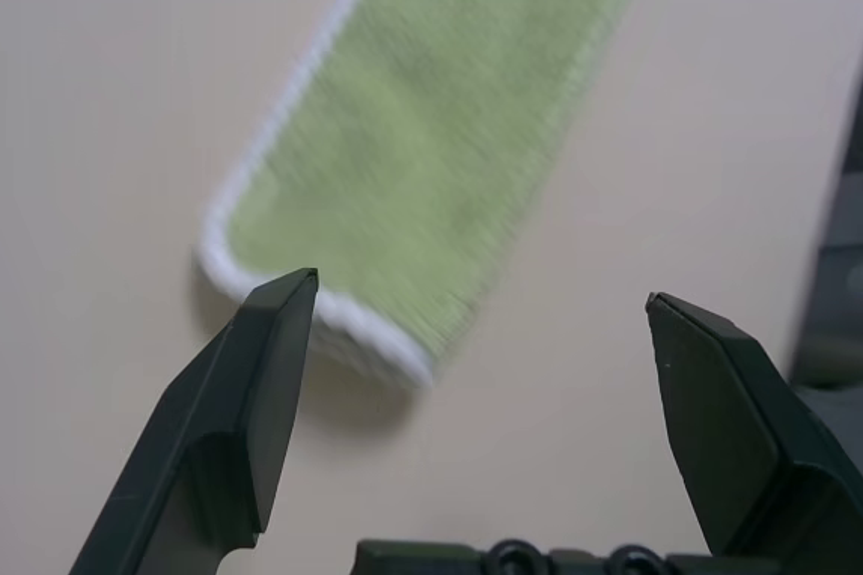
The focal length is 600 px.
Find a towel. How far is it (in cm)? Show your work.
Position in the image: (396, 163)
Endpoints: (316, 38), (549, 161)
Apparent span = √((549 - 316)² + (161 - 38)²) = 263 px
Physical span ≈ 10.0 cm
Distance = focal length · physical span / apparent span = 600 · 10.0 / 263 = 22.8 cm
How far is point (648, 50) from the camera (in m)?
0.246
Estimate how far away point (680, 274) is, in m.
0.223
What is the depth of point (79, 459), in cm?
19.6
